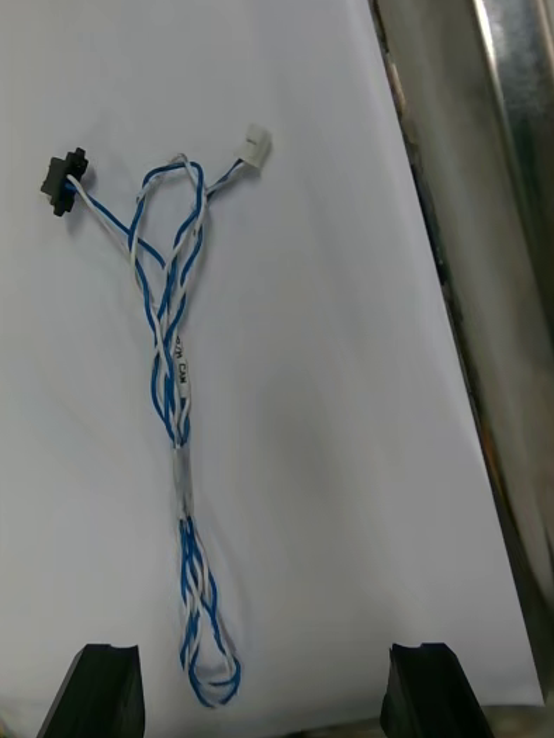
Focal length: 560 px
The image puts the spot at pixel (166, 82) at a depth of 5in.
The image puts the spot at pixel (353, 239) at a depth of 5in.
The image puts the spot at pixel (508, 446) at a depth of 5in.
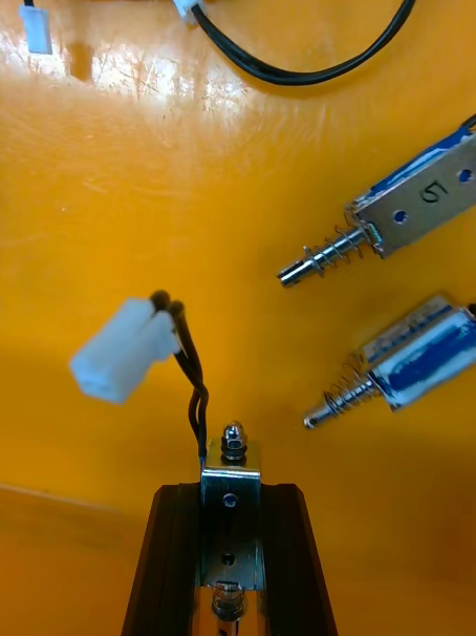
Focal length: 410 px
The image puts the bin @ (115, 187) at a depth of 4in.
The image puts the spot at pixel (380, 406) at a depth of 5in.
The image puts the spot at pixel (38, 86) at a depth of 4in.
